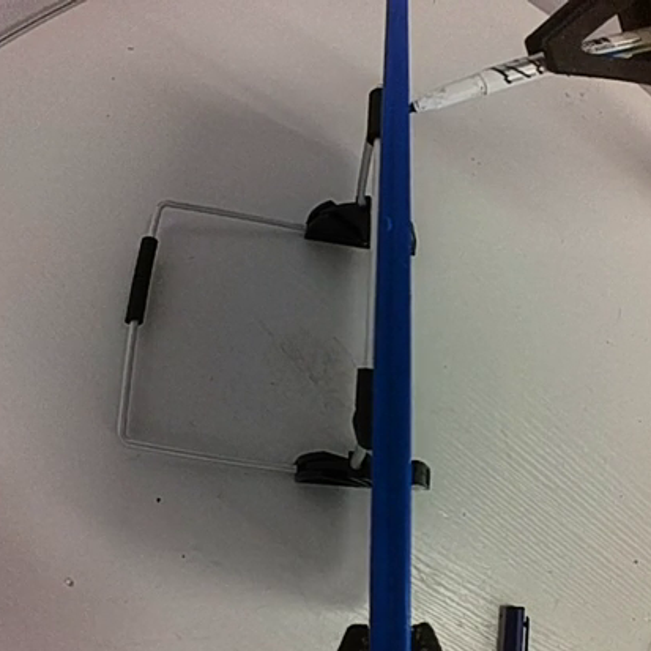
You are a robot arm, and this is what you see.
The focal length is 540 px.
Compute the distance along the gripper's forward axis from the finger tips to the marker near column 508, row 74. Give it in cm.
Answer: Around 15.0 cm
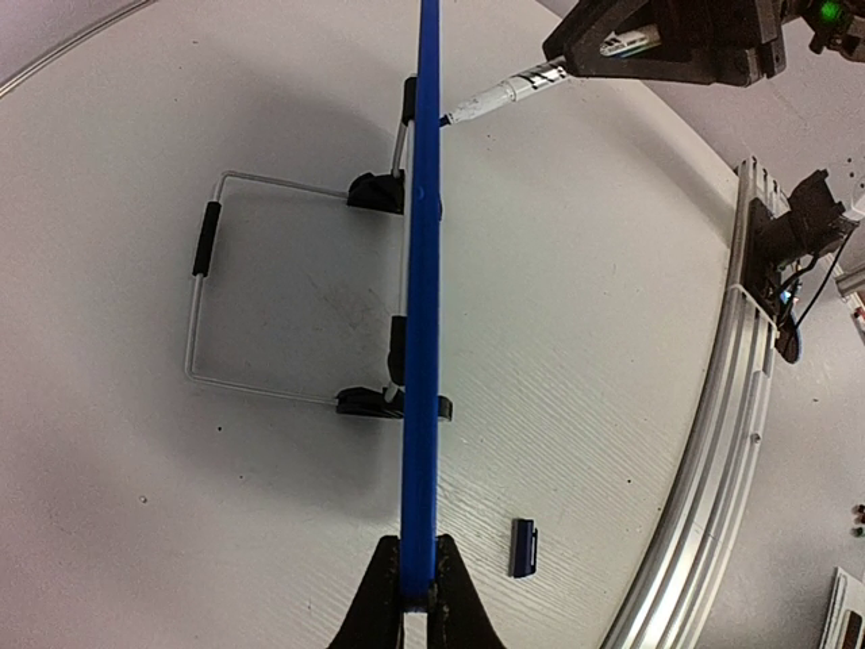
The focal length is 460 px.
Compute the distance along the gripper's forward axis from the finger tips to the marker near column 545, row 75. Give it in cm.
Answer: Around 13.0 cm
